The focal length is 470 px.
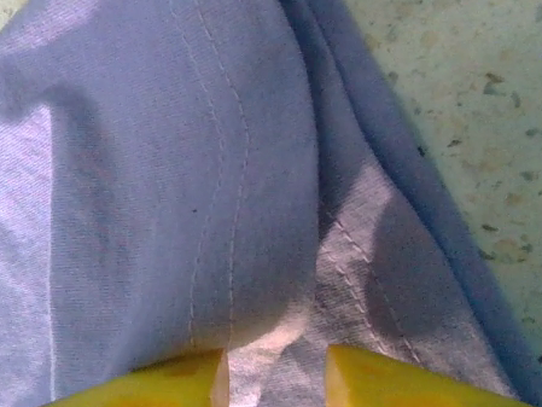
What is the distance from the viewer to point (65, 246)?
128 mm

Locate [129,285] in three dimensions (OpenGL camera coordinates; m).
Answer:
(-0.037, -0.021, -0.124)

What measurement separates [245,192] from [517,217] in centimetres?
5.1

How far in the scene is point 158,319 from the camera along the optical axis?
9.4cm

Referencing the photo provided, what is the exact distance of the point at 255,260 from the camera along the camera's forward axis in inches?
3.78

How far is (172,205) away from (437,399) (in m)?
0.069

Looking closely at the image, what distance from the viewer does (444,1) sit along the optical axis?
7.8 centimetres

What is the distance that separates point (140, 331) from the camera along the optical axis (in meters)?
0.095

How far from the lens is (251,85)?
0.094 m

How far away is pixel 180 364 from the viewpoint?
8.2cm

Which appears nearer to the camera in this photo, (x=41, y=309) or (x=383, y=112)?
(x=383, y=112)

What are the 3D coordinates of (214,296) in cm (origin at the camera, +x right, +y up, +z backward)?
(-1.1, -1.8, -9.4)

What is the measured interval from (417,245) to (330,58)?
37 mm

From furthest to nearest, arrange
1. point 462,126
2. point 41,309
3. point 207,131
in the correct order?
point 41,309, point 207,131, point 462,126

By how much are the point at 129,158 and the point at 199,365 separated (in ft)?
0.185

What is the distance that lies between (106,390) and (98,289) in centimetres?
6.1

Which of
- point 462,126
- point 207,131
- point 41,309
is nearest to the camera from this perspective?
point 462,126

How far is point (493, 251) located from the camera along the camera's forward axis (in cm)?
8.2

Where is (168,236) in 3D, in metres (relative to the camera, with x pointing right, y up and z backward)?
(-0.024, -0.008, -0.112)

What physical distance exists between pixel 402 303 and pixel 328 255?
0.017 meters

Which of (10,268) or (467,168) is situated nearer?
(467,168)

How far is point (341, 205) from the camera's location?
91 mm
